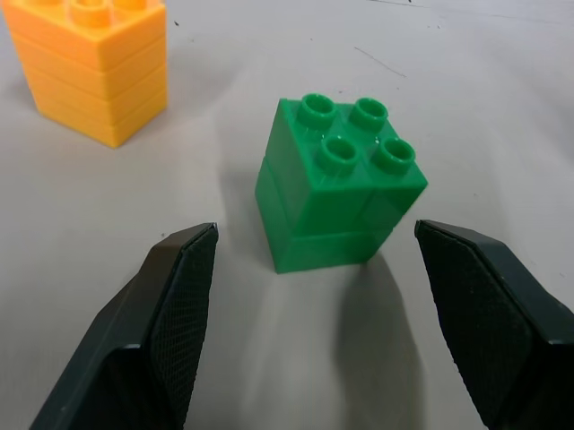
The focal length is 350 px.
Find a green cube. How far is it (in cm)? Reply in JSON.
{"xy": [335, 184], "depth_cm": 7.8}
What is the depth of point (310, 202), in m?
0.079
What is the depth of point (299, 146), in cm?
8.3
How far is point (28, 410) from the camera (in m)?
0.070
